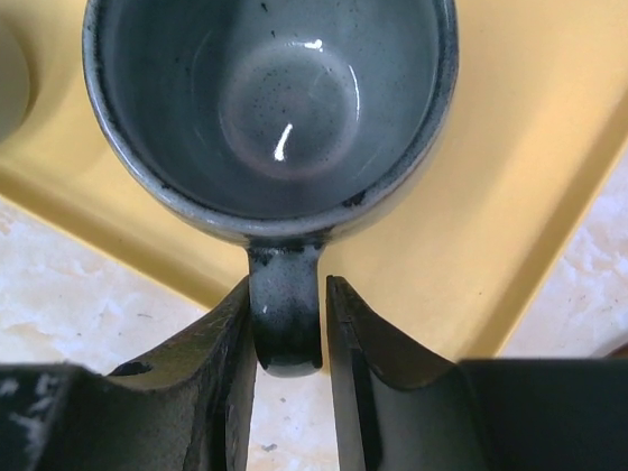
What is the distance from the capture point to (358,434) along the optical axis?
8.1 cm

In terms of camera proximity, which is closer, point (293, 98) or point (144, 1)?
point (144, 1)

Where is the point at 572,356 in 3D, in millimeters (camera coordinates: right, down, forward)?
(111, 52, 189)

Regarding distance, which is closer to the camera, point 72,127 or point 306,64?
point 306,64

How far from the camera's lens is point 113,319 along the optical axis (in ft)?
0.62

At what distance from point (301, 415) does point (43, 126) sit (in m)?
0.17

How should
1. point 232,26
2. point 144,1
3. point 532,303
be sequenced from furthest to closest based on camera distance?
point 532,303
point 232,26
point 144,1

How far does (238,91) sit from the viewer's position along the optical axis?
0.459 feet

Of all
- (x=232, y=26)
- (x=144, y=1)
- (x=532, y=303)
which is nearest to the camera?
(x=144, y=1)

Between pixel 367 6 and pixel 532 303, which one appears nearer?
pixel 367 6

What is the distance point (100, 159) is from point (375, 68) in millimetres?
120

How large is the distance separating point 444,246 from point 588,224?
6.1 centimetres

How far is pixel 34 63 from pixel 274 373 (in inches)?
6.27

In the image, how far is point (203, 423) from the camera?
6.5 cm

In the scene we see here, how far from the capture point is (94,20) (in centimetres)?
9.5

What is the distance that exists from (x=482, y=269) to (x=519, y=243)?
18 millimetres

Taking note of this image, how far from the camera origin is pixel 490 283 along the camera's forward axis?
0.18m

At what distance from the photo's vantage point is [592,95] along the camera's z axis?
0.17m

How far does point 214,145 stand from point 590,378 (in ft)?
0.40

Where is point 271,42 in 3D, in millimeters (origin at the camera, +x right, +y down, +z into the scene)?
(-13, -60, 134)

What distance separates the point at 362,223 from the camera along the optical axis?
108mm

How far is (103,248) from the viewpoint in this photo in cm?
17.4

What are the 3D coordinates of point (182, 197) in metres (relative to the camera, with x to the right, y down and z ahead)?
(-0.030, -0.009, 0.099)
